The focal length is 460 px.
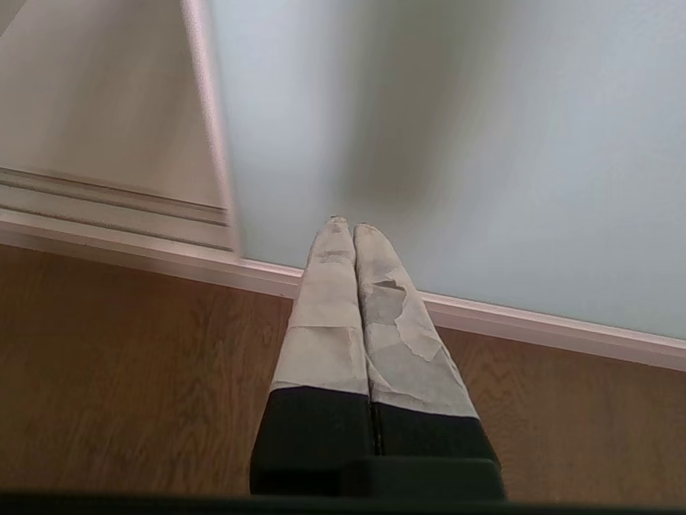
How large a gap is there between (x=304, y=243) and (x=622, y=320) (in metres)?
0.544

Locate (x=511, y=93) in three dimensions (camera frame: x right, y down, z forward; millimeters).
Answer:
(137, -135, 384)

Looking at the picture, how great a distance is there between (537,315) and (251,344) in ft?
1.569

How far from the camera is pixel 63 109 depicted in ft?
2.678

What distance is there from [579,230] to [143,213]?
65.8cm

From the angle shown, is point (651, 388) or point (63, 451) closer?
point (63, 451)

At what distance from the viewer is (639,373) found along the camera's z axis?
2.847 ft

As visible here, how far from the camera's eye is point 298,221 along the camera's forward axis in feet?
2.000

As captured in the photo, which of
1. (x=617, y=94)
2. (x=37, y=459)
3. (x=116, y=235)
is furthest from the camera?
(x=116, y=235)

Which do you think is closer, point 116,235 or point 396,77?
point 396,77

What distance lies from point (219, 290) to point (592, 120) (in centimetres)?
62.7

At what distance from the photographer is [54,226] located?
0.729 meters

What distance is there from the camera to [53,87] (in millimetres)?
832

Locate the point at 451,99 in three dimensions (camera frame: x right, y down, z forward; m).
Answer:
(0.091, -0.134, 0.396)

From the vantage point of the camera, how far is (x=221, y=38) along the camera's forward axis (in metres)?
0.363

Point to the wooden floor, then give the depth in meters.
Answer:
(26, 357), 0.682 meters

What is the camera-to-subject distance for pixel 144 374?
2.231 feet

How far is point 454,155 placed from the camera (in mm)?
458
